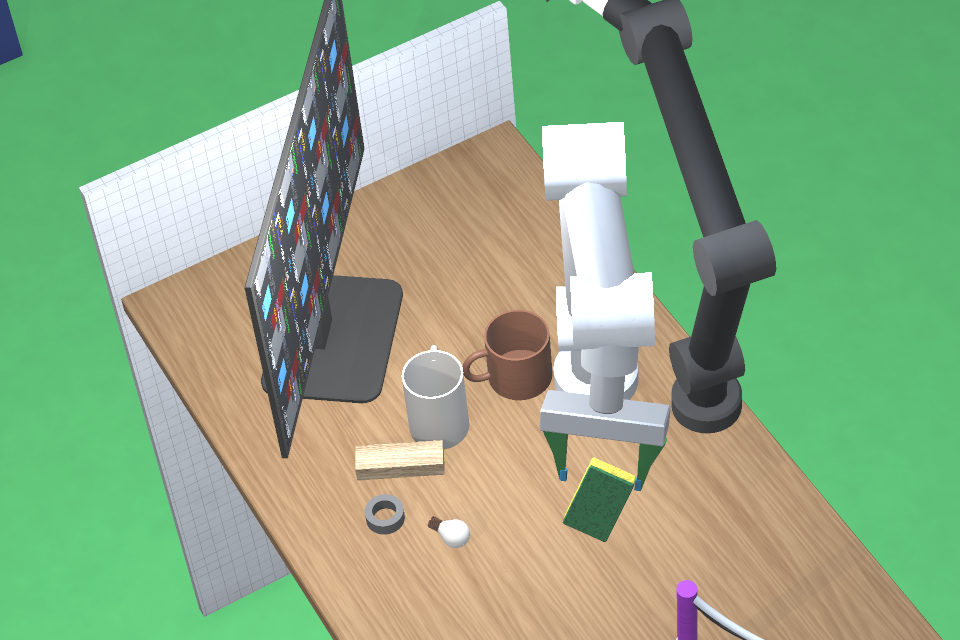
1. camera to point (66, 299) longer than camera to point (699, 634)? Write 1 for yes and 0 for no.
1
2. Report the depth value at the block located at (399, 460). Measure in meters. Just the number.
3.3
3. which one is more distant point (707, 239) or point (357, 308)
point (357, 308)
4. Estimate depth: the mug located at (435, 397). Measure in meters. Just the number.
3.2
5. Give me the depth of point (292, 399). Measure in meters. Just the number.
3.2
